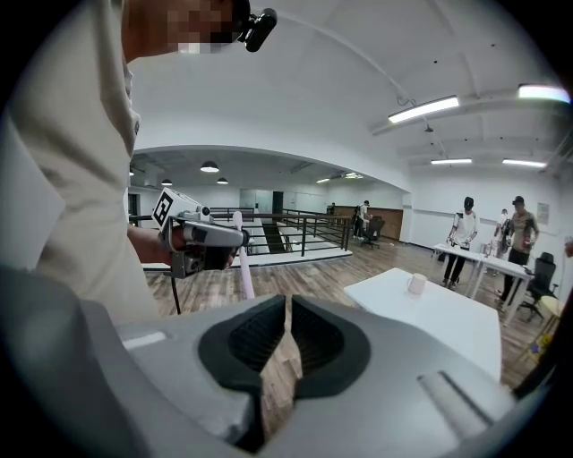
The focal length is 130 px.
Prompt: How long would a straight line from pixel [363, 301] to pixel [346, 219] be, in meters?
Response: roughly 3.0 metres

Prompt: How long would a straight line from pixel [218, 160] to pixel [326, 180] be, in meters?
Response: roughly 4.0 metres

Prompt: How long would a straight line from pixel [314, 247] to pixel [355, 127] be, in meters?
Response: roughly 3.4 metres

Prompt: For this image, is the camera closer to pixel [218, 160] or not, when compared with pixel [363, 301]? True or false?
Response: false

